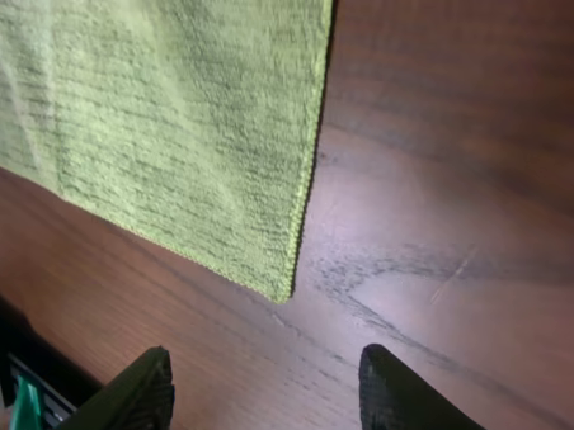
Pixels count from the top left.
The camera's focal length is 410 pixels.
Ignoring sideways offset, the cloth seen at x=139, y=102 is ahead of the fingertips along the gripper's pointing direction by 122 millimeters.
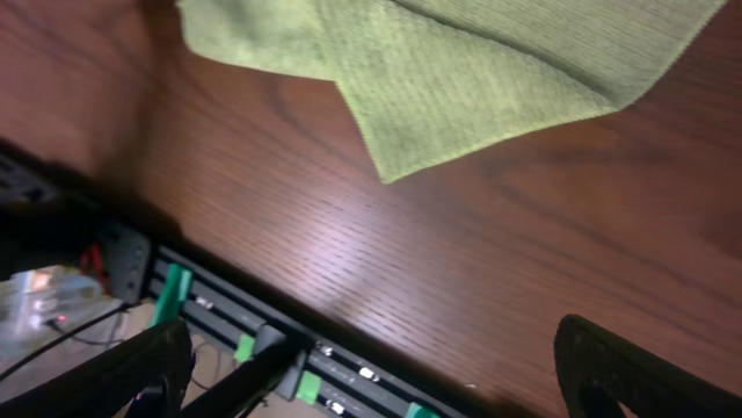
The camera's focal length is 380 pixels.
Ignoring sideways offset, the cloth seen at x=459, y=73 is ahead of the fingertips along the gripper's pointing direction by 190 millimeters.
